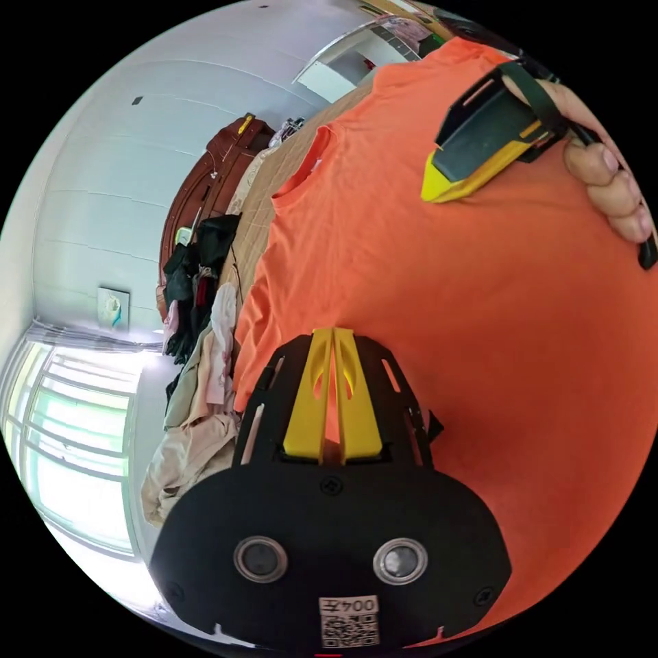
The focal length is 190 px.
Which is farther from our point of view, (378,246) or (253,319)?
(253,319)

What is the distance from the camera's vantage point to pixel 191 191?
1443mm

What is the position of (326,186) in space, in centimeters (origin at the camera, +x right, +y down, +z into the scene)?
(-0.9, -27.9, 30.0)

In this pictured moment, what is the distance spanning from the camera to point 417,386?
0.464ft

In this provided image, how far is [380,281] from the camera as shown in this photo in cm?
18.7

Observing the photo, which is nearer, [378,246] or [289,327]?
[378,246]

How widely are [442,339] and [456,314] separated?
0.072 ft

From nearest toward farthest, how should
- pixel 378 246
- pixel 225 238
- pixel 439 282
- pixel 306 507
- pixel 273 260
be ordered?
pixel 306 507 → pixel 439 282 → pixel 378 246 → pixel 273 260 → pixel 225 238

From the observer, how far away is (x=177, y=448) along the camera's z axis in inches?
13.71

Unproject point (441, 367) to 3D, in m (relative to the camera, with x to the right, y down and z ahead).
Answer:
(0.083, 0.025, 0.130)

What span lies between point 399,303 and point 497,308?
8.4 centimetres

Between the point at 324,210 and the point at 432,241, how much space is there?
21.5cm

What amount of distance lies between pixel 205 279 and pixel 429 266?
1.832 metres

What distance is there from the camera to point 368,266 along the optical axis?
20.1 cm

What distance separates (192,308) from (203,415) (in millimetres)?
1223

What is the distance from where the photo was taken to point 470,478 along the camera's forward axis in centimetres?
9.2

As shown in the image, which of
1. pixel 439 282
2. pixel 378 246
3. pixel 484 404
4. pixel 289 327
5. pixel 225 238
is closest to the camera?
pixel 484 404

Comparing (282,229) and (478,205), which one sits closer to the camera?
(478,205)

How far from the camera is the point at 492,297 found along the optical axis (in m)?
0.108

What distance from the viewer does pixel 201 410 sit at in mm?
407

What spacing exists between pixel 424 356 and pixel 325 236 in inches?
8.91

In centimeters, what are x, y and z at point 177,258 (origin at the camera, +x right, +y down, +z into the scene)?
(-143.0, -70.5, 136.6)

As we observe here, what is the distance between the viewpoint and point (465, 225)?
12.6cm
